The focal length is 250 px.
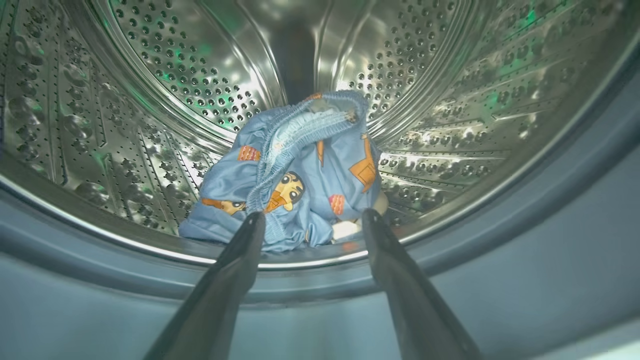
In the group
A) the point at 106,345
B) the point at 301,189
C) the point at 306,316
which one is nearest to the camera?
the point at 106,345

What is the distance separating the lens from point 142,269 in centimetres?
13.5

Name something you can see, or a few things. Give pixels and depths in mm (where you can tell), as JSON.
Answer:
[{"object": "clothes", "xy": [294, 170], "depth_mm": 200}, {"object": "grey rubber gasket", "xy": [549, 200]}]

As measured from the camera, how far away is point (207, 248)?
16.9cm

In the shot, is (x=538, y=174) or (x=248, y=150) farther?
(x=248, y=150)

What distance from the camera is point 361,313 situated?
0.139 meters

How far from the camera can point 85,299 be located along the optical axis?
0.107 meters

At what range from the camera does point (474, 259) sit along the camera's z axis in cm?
12.5

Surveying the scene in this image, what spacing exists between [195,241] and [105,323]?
0.250 ft

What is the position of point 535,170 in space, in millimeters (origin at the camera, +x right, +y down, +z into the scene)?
(107, -2, 119)

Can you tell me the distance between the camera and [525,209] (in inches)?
4.58

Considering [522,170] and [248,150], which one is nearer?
[522,170]

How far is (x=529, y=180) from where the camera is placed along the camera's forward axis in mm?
119

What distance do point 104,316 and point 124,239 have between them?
4.4cm

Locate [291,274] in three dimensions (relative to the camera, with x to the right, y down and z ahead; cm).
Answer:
(-1.9, 6.8, 16.6)

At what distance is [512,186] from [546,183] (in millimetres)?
14

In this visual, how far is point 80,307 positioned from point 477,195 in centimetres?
20.4

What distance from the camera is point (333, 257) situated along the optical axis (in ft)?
0.577
